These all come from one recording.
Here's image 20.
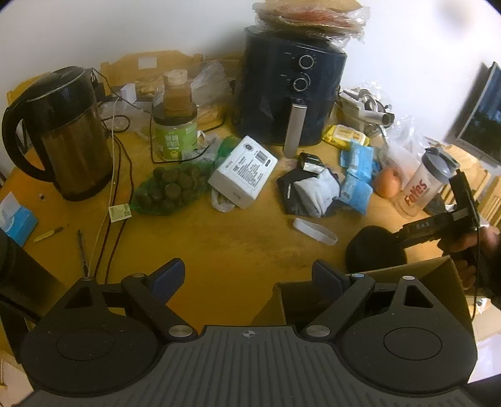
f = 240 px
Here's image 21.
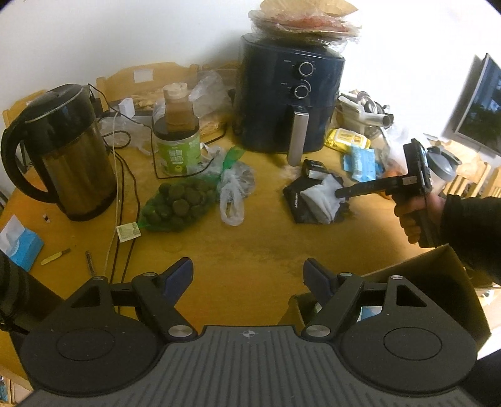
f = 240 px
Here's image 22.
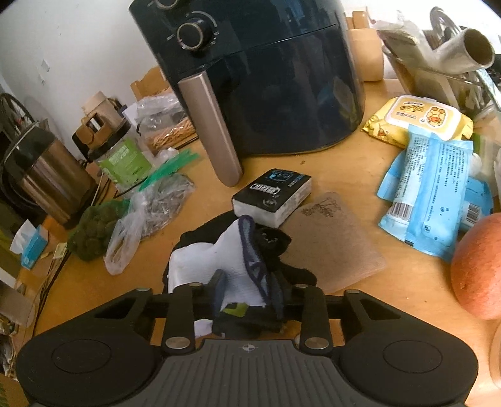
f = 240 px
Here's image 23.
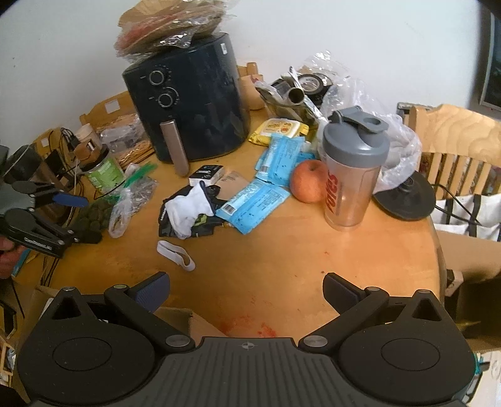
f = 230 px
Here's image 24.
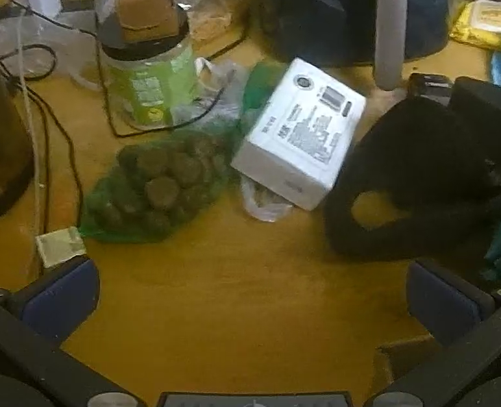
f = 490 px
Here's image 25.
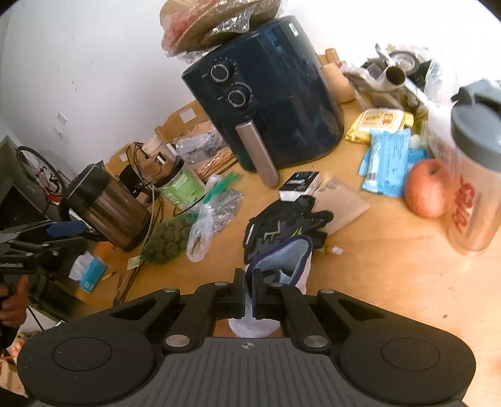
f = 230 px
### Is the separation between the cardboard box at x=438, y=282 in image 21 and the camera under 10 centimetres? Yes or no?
no

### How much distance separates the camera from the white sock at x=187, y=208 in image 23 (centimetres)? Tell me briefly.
Estimated at 38.7 centimetres.

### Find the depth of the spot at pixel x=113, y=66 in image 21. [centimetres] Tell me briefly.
Roughly 62.1 centimetres from the viewpoint.

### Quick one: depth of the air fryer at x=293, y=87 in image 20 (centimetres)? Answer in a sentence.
Its depth is about 42.7 centimetres.

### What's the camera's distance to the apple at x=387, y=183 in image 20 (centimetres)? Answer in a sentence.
I'd estimate 47.8 centimetres.

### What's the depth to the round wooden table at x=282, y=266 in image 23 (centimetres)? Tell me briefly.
Around 34.6 centimetres.

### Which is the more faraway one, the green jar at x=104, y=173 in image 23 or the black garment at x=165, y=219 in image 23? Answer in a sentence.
The green jar is more distant.

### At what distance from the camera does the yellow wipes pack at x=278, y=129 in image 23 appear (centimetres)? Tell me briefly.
Close to 50.7 centimetres.

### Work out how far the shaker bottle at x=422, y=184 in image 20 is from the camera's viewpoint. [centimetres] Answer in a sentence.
It's roughly 40.2 centimetres from the lens.

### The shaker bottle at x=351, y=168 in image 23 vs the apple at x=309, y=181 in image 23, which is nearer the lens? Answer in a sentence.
That's the shaker bottle.

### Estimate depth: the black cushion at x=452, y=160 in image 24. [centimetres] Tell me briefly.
33.8 centimetres.

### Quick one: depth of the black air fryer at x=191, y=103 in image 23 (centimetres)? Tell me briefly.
Around 42.0 centimetres.

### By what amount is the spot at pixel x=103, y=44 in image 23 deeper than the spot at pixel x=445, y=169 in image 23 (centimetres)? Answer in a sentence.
The spot at pixel x=103, y=44 in image 23 is 15.7 centimetres farther back.

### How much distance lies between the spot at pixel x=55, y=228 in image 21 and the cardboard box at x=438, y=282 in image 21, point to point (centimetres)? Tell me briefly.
Just about 70.0 centimetres.

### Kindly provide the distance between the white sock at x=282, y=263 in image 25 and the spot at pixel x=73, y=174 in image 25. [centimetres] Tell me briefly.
About 207.4 centimetres, straight-line.

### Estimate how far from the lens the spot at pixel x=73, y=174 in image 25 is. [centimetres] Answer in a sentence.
It's 155.6 centimetres away.

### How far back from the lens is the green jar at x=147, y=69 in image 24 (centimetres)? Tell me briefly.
Roughly 45.0 centimetres.

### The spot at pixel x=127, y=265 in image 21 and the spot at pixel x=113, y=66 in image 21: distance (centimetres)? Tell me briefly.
Straight line: 73.0 centimetres.

